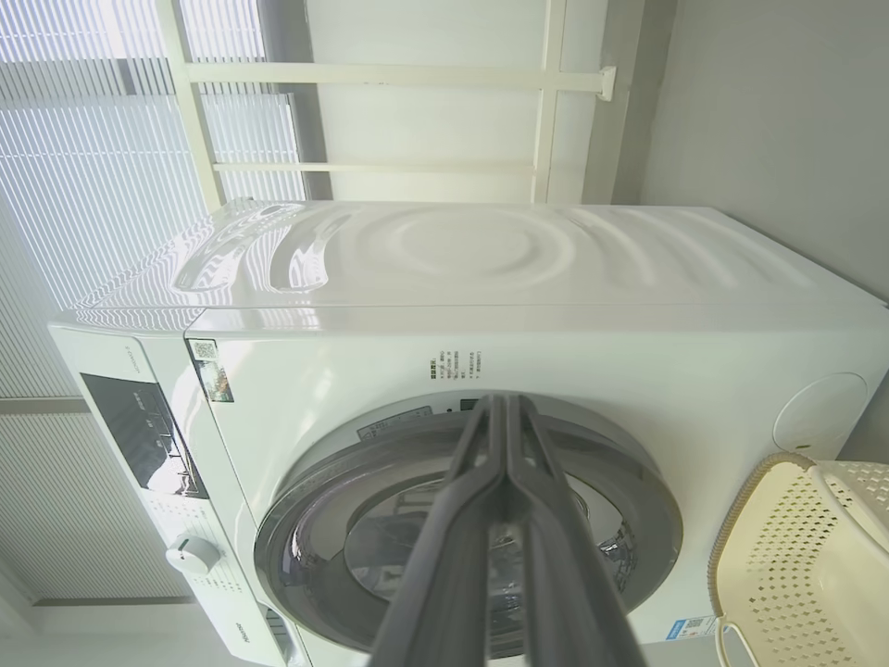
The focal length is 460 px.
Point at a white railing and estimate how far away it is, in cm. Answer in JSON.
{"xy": [544, 80], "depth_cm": 112.0}
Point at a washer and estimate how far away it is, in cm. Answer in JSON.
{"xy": [290, 353], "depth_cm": 39.4}
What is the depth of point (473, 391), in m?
0.432
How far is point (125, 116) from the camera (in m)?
1.234
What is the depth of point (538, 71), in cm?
111.1
